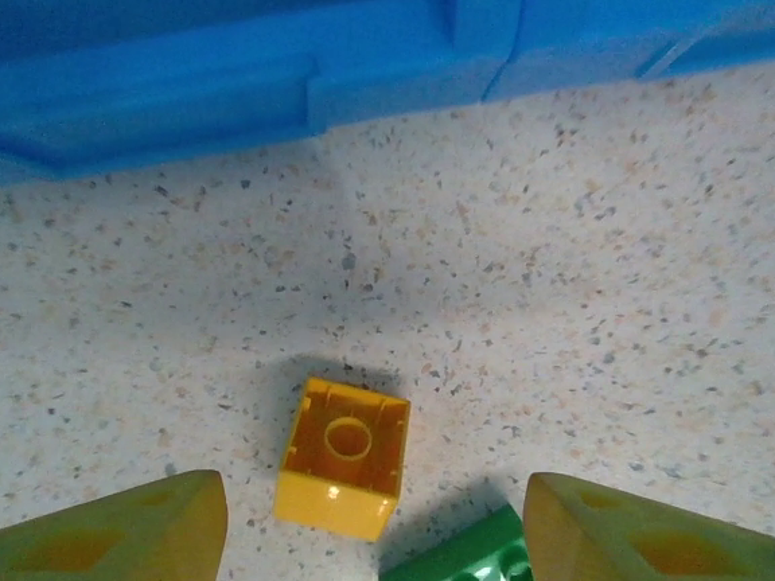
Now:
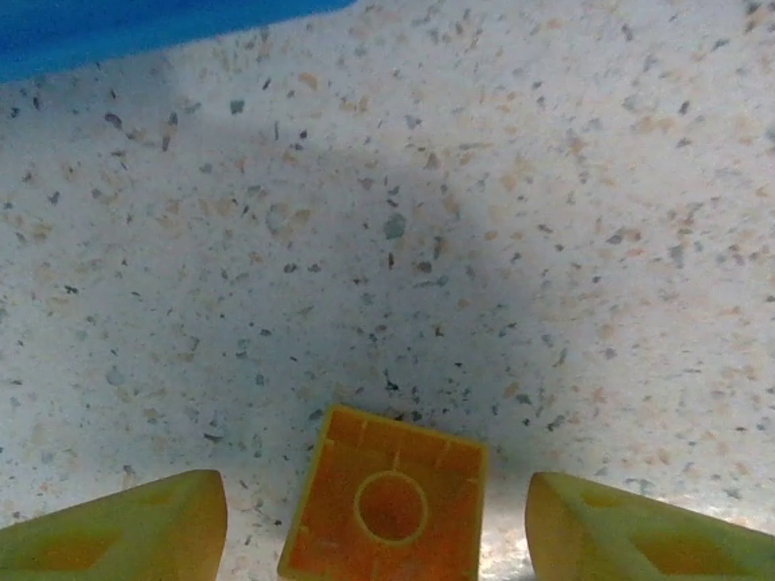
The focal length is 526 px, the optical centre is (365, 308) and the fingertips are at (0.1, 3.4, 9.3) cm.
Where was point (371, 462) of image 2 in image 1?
[335, 414]
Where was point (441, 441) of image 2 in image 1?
[380, 399]
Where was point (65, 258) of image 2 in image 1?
[123, 283]
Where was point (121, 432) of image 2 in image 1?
[158, 404]
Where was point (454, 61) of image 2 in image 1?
[385, 158]
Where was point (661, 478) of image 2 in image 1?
[525, 424]
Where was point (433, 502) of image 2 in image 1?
[375, 436]
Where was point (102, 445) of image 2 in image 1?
[144, 415]
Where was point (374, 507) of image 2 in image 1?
[337, 441]
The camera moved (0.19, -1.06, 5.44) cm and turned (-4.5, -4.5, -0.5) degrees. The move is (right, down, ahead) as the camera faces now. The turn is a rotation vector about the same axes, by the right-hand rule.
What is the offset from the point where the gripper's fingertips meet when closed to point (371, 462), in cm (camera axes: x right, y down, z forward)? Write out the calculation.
In image 1: (335, 414)
Lens distortion: small
Corrected for the turn = (335, 414) rotated by (4.5, 4.5, 0.5) degrees = (376, 371)
Disparity in y = 371 − 462 = -91 px
Pixels from centre = 371 − 308 = 63 px
Depth = (focal length × move down − pixels from centre × move ahead) / disparity = (526 × (-1.06) − 63 × 5.44) / (-91) = (-557.56 − 342.72) / (-91) = -900.28 / (-91) = 9.9 cm
Right of the camera = (x − centre x) × depth / focal length = (371 − 365) × 9.9 / 526 = 0.1 cm
Down from the camera = (y − centre y) × depth / focal length = (462 − 308) × 9.9 / 526 = 2.9 cm
From the fingertips = (right, down, depth) − fingertips = (0.1, 2.9, 9.9) − (0.1, 3.4, 9.3) = (0.0, -0.5, 0.6) cm
Between the fingers? maybe
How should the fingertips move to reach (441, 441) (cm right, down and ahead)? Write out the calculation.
In image 1: (380, 399)
Lens distortion: small
Corrected for the turn = (380, 399) rotated by (4.5, 4.5, 0.5) degrees = (421, 358)
Disparity in y = 358 − 441 = -83 px
Pixels from centre = 358 − 308 = 50 px
Depth = (focal length × move down − pixels from centre × move ahead) / disparity = (526 × (-1.06) − 50 × 5.44) / (-83) = (-557.56 − 272) / (-83) = -829.56 / (-83) = 10.0 cm
Right of the camera = (x − centre x) × depth / focal length = (441 − 365) × 10.0 / 526 = 1.4 cm
Down from the camera = (y − centre y) × depth / focal length = (441 − 308) × 10.0 / 526 = 2.5 cm
From the fingertips = (right, down, depth) − fingertips = (1.4, 2.5, 10.0) − (0.1, 3.4, 9.3) = (1.3, -0.9, 0.7) cm
Between the fingers? maybe
